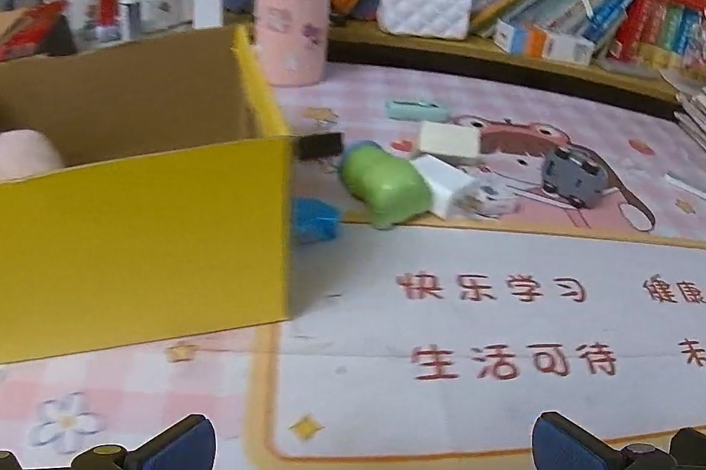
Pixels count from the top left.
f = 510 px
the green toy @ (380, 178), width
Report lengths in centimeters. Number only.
4.8
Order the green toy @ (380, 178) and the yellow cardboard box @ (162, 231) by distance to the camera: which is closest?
yellow cardboard box
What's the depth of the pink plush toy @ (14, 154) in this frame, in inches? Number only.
11.2
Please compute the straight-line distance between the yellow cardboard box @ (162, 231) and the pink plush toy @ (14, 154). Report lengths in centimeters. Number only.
17.5
